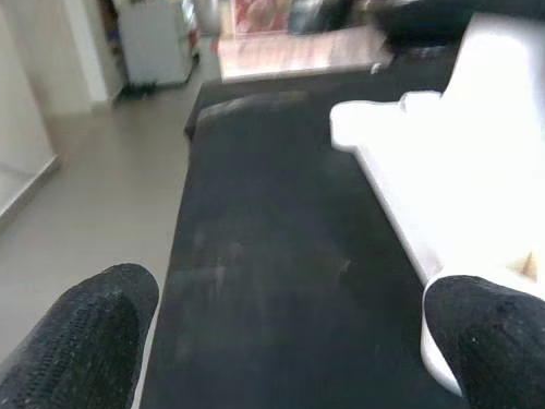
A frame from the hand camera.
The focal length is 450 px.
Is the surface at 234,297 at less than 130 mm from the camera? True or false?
false
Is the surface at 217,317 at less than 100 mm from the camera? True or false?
false
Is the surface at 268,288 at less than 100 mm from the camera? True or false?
false
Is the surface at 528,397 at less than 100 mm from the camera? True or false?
true
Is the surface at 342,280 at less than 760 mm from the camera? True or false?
true
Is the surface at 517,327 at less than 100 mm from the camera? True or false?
true
